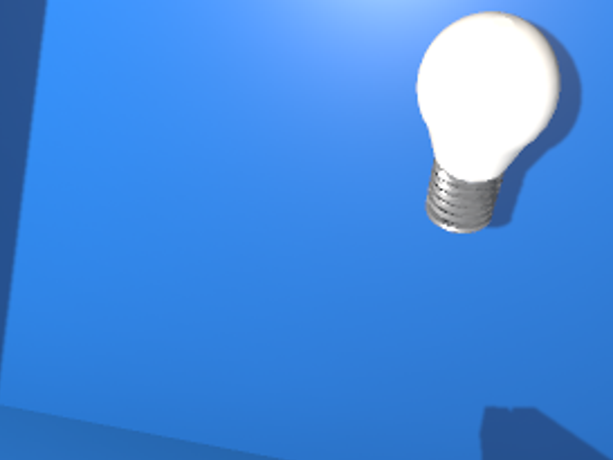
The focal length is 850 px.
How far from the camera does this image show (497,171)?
134mm

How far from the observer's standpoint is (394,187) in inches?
6.23

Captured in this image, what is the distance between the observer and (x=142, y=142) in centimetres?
15.3

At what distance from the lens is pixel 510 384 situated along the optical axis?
0.199 m

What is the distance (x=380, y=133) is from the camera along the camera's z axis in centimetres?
15.0
